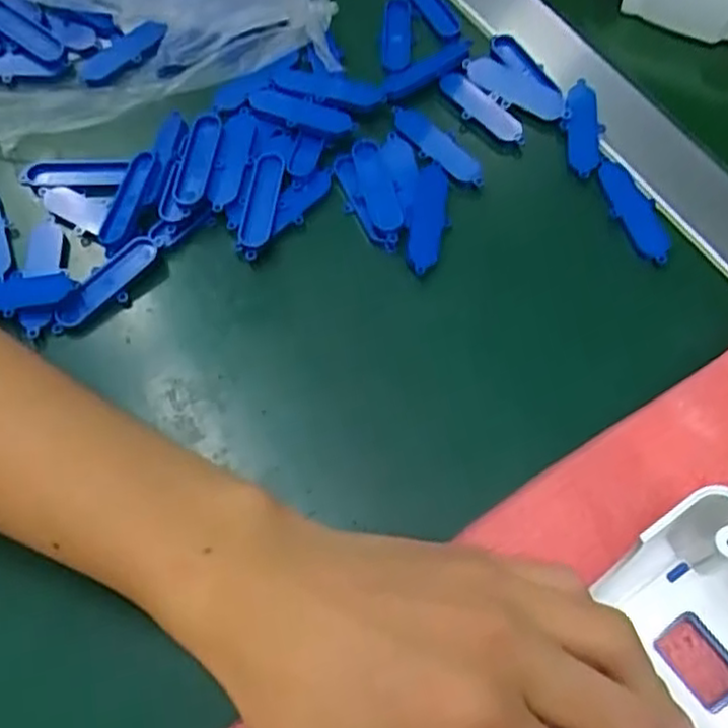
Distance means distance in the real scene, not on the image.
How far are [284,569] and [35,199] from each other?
8.95 inches

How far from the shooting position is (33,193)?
1.104 feet

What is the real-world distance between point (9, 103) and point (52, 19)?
1.90 inches

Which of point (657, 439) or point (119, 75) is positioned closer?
point (657, 439)

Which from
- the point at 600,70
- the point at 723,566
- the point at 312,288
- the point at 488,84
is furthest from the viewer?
the point at 600,70

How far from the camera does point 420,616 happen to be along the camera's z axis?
0.196m

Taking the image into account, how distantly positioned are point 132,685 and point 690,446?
0.225 metres

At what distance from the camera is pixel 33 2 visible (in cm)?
34.3

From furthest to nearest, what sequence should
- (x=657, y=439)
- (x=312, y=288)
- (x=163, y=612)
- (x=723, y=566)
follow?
(x=312, y=288), (x=657, y=439), (x=723, y=566), (x=163, y=612)

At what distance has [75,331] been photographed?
1.011 ft

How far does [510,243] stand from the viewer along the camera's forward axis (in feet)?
1.058

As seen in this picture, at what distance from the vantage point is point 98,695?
259 mm

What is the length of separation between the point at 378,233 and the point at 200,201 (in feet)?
0.266

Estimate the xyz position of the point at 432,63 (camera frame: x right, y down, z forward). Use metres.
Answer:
(0.034, -0.149, 0.355)

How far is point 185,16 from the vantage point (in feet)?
1.126

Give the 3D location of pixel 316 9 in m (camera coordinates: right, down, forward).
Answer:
(-0.023, -0.176, 0.356)

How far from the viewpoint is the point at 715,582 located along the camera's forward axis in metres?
0.239

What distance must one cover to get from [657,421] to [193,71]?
10.28 inches

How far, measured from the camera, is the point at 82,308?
0.306 meters

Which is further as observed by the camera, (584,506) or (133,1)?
(133,1)

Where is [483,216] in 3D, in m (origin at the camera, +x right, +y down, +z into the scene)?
(0.054, -0.067, 0.328)

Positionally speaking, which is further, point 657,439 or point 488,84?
point 488,84

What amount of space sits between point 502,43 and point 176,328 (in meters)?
0.216
